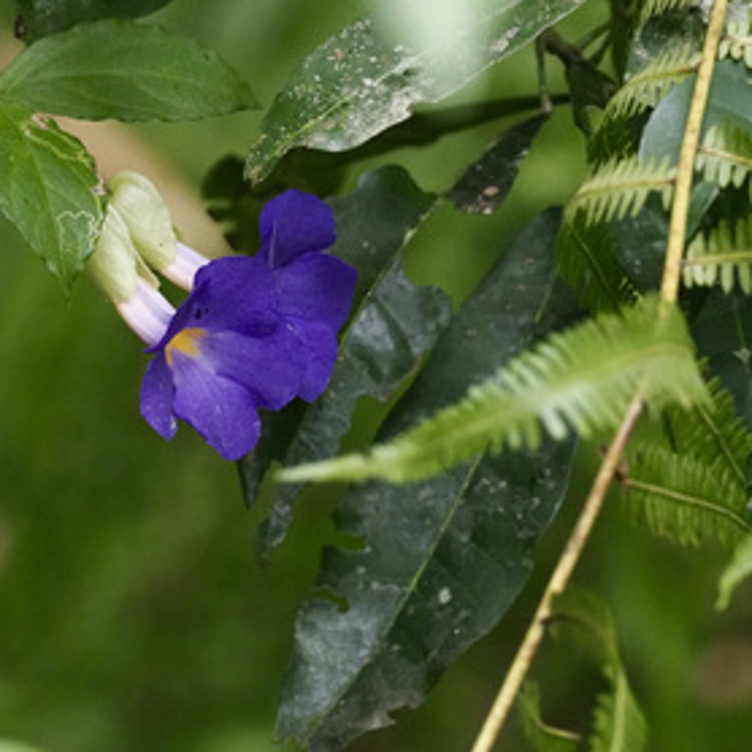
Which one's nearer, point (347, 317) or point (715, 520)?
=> Point (715, 520).
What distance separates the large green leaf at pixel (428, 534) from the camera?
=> 60.9 cm.
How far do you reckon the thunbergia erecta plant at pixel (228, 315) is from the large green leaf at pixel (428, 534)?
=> 7.3 cm.
